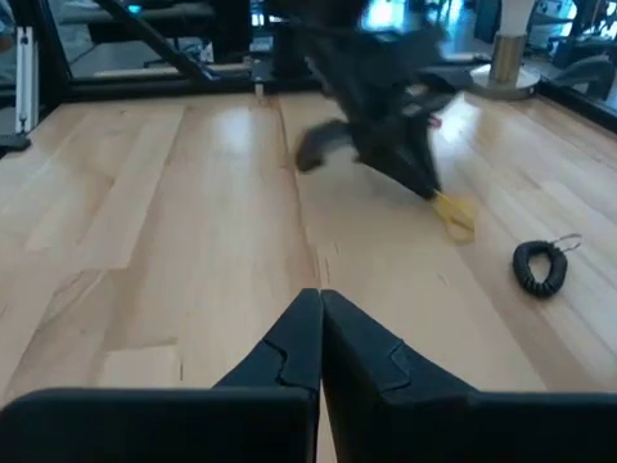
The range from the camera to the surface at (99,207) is 37.6cm.
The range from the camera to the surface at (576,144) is 48.7cm.
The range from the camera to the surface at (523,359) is 24.2cm.
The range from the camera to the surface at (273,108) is 59.4cm.
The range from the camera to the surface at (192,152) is 47.2cm.
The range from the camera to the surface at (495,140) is 49.6cm.
